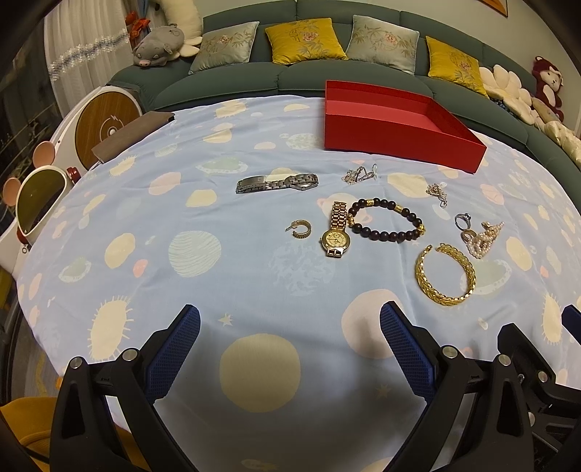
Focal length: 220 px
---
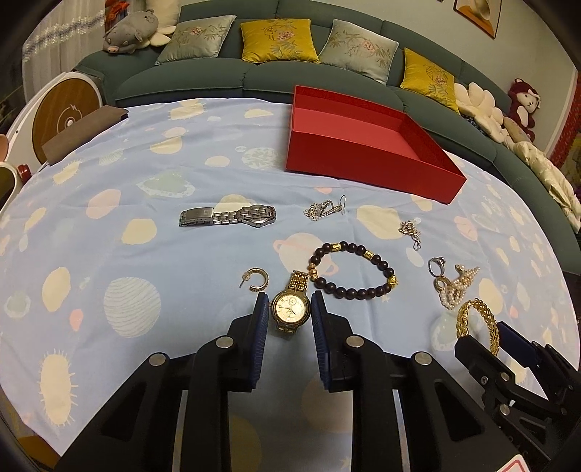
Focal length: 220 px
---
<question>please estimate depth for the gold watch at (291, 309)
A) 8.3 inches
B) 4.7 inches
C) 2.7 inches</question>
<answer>B</answer>
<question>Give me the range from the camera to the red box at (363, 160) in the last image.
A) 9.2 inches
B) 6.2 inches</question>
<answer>A</answer>
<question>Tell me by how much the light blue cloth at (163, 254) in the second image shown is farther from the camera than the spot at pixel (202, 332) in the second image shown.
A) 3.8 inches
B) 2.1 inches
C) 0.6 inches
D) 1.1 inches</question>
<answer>D</answer>
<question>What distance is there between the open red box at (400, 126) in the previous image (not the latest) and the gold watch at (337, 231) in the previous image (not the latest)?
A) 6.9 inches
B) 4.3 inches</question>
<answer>A</answer>
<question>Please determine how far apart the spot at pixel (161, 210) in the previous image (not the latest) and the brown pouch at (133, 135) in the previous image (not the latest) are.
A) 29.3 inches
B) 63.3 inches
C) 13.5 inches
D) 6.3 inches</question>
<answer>C</answer>
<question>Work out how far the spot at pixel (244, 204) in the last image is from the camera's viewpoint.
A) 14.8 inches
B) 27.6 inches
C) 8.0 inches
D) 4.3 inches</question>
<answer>C</answer>
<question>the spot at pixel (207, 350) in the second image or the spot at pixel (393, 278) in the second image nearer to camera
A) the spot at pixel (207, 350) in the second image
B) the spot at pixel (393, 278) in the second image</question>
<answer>A</answer>
